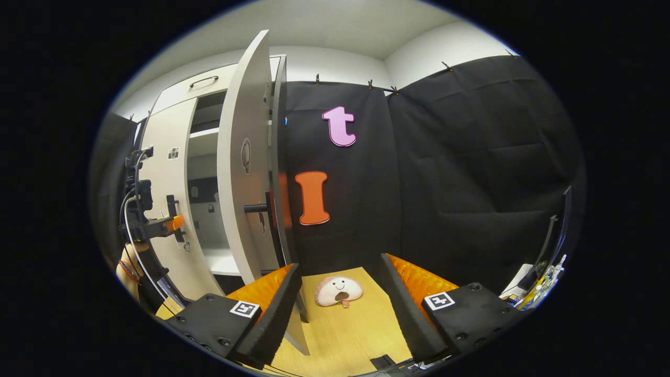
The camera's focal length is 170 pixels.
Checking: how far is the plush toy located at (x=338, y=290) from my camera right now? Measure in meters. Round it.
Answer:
The plush toy located at (x=338, y=290) appears at a camera distance of 0.60 meters.
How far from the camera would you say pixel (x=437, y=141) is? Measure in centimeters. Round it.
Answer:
Relative to the camera, pixel (x=437, y=141) sits at a depth of 75 centimeters.
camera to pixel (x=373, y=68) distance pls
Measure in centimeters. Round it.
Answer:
The camera is separated from pixel (x=373, y=68) by 107 centimeters.
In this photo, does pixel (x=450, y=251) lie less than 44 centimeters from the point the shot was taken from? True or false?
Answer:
False.
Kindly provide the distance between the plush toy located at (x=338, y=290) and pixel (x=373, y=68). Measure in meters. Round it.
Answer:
The 3D distance between the plush toy located at (x=338, y=290) and pixel (x=373, y=68) comes to 1.80 meters.
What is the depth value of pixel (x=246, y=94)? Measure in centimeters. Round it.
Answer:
The depth of pixel (x=246, y=94) is 16 centimeters.
